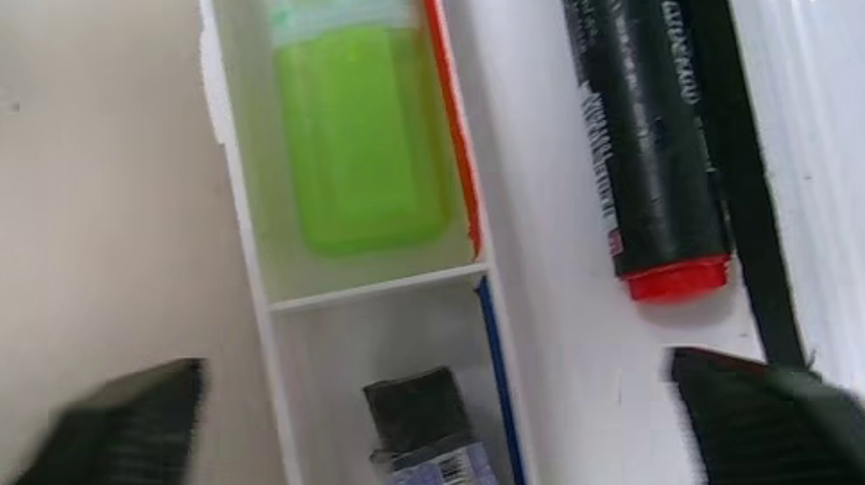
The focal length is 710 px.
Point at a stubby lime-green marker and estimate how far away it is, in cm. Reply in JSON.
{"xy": [366, 126], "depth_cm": 12.0}
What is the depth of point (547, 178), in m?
0.134
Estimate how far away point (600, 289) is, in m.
0.134
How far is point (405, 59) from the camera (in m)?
0.121
